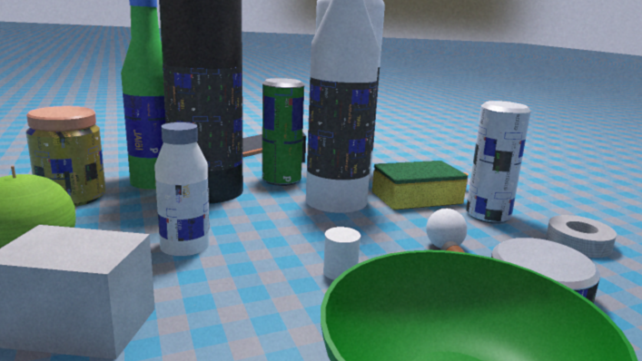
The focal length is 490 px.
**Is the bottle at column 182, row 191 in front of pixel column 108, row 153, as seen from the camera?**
yes

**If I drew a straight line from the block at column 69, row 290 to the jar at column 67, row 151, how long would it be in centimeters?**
26.6

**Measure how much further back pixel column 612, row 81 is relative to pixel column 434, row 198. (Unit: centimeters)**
158.2

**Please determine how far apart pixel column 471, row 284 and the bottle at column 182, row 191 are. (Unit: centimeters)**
25.5

